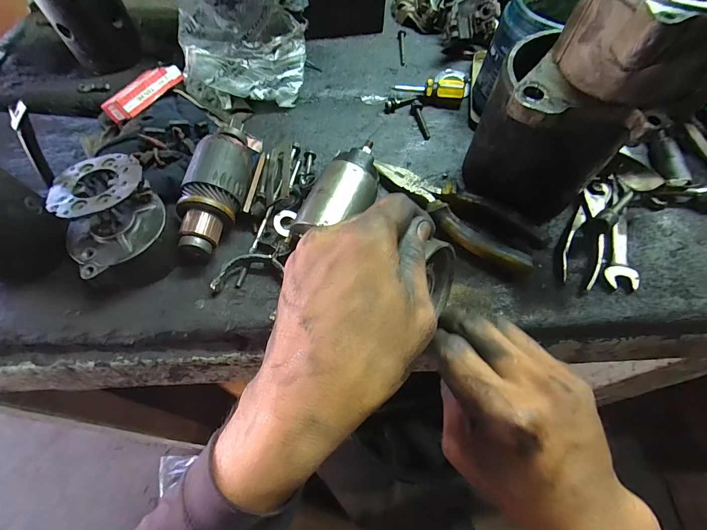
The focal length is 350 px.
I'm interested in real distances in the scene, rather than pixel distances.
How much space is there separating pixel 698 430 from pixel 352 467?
3.134ft

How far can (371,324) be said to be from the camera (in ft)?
0.487

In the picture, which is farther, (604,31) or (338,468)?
(338,468)

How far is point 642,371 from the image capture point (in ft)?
1.353

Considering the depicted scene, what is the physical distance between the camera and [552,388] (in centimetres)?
16.5

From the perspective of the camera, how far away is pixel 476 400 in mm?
170

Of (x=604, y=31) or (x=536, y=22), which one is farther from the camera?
(x=536, y=22)

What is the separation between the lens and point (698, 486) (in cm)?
93.8

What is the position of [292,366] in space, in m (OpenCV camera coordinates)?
(-0.026, 0.044, 0.149)

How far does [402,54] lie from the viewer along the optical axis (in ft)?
1.459

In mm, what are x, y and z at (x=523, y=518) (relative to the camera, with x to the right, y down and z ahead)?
(84, 125, 171)

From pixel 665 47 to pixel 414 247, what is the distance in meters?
0.169

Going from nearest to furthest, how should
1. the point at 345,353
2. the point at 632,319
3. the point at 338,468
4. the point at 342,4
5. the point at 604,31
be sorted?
the point at 345,353 → the point at 604,31 → the point at 632,319 → the point at 342,4 → the point at 338,468

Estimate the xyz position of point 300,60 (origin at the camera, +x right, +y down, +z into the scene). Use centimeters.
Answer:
(-6.2, -23.5, 40.0)

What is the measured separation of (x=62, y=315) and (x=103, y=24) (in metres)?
0.329

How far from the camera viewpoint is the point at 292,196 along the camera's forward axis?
1.107 feet

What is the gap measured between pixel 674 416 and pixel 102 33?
59.87 inches

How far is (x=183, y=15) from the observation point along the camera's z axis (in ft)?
1.272

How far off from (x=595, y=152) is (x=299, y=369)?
0.284 m

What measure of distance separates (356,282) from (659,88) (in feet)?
0.732

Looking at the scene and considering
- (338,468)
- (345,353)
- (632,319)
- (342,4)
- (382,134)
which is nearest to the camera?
(345,353)

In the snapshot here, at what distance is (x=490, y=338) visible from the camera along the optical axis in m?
0.192
